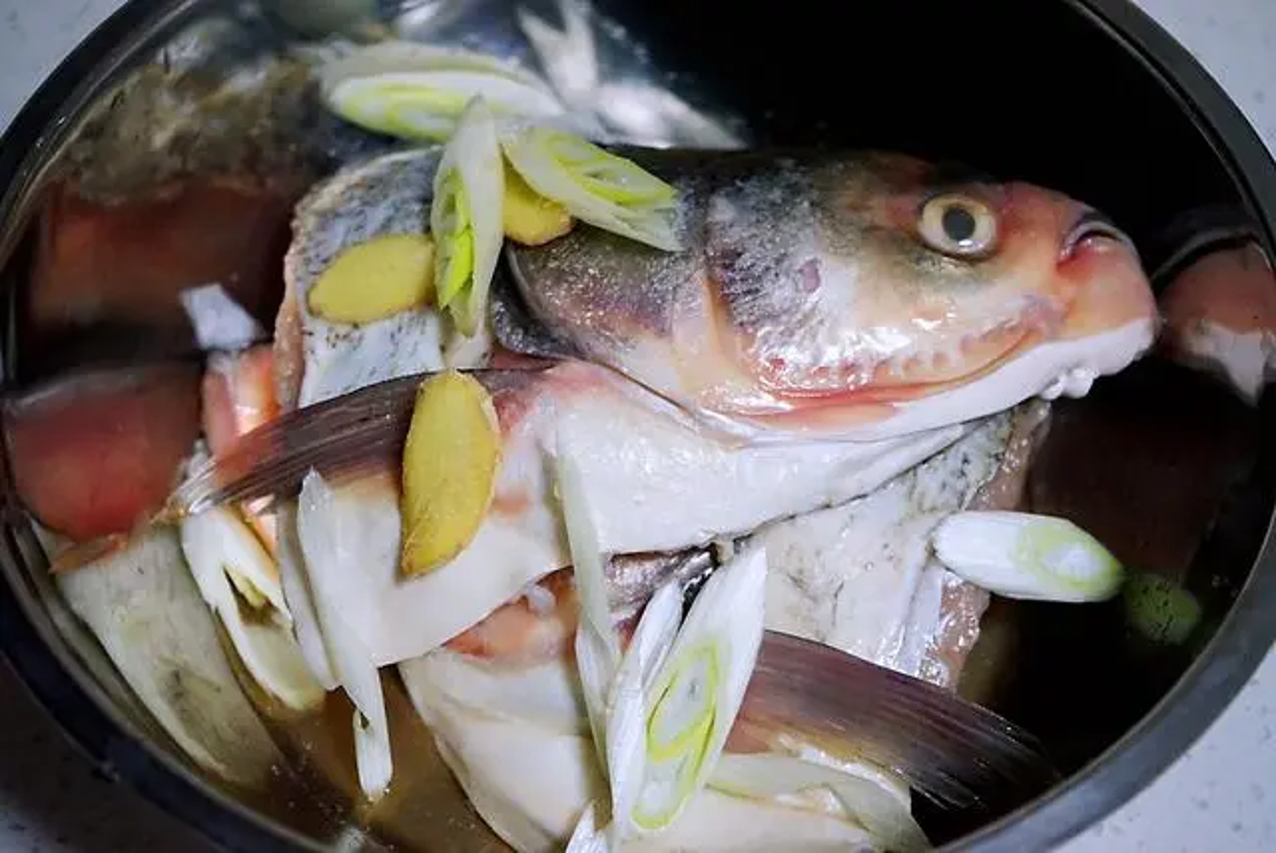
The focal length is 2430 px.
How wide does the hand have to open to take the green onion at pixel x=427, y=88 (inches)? 1
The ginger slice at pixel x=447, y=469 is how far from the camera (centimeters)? 49
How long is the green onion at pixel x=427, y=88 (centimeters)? 6
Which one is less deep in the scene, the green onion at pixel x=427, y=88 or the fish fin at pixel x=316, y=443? fish fin
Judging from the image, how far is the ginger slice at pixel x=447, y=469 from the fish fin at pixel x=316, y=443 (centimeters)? 3
